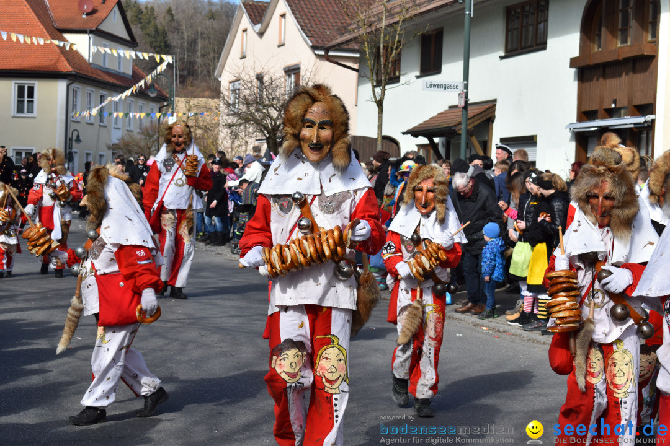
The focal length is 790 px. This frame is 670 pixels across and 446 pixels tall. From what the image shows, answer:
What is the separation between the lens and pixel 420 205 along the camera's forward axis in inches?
248

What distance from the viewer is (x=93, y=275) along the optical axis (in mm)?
5609

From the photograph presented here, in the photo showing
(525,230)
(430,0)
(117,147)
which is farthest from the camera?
(117,147)

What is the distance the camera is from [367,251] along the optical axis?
4.53 metres

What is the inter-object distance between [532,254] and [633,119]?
7.16m

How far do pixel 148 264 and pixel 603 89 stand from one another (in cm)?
1331

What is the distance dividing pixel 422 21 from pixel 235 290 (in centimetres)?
1339

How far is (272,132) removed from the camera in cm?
2369

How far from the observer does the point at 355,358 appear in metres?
7.84

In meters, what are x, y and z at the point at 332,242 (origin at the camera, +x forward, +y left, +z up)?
(4.14, 0.01, -0.10)

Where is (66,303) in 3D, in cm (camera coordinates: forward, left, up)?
(1041, 355, -107)

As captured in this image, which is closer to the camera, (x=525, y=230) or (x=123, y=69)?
(x=525, y=230)

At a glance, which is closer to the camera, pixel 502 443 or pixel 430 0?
pixel 502 443

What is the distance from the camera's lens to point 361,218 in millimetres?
4496

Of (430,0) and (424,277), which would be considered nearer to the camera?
(424,277)

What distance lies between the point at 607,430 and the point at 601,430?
0.12 feet

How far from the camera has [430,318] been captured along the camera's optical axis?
20.0 feet

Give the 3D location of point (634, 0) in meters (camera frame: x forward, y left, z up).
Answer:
(15.74, -5.99, 4.44)

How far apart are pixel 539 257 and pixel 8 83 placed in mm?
41881

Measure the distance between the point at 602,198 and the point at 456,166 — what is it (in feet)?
23.5

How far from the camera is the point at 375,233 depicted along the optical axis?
4445mm

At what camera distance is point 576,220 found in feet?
15.3

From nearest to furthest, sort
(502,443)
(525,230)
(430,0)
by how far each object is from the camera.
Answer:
(502,443) < (525,230) < (430,0)
